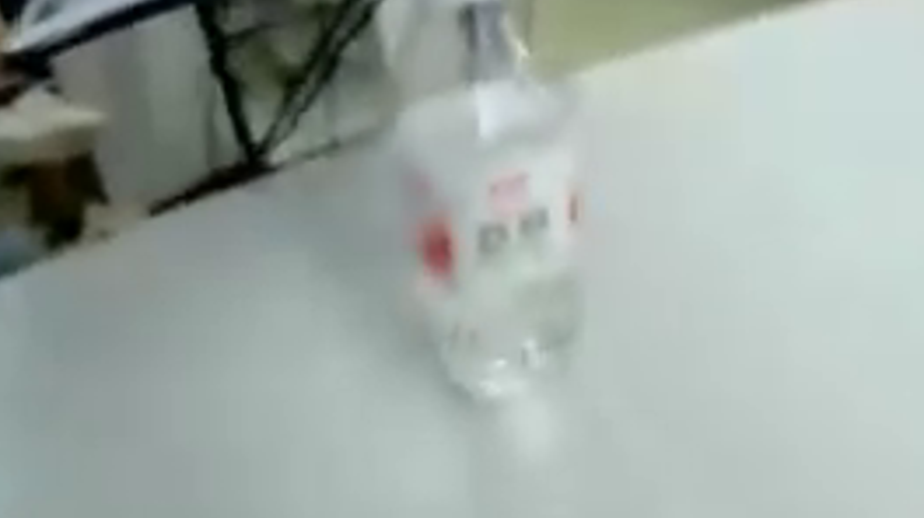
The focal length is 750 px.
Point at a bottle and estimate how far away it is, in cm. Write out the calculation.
Pixel: (484, 134)
Edges: (402, 163), (568, 144)
Size in pixels = √((568 - 402)² + (163 - 144)²) = 167 px
Physical size ≈ 5.2 cm
Depth = focal length · physical size / size in pixels = 750 · 5.2 / 167 = 23.4 cm
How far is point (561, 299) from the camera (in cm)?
25.8
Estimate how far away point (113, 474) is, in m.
0.279
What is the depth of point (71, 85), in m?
1.516
